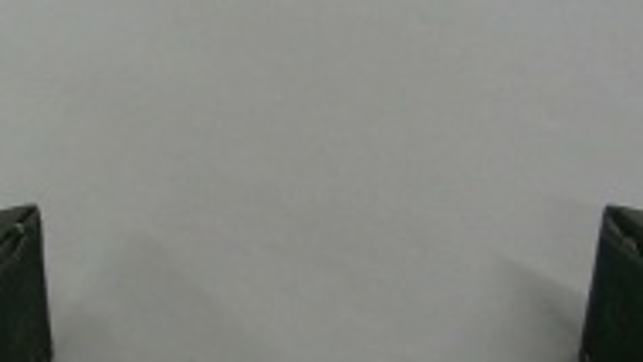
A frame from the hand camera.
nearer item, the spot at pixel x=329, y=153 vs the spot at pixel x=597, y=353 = spot at pixel x=597, y=353
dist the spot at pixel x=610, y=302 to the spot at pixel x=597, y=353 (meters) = 0.01
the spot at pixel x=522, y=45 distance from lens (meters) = 0.14
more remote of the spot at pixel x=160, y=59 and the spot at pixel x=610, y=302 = spot at pixel x=160, y=59
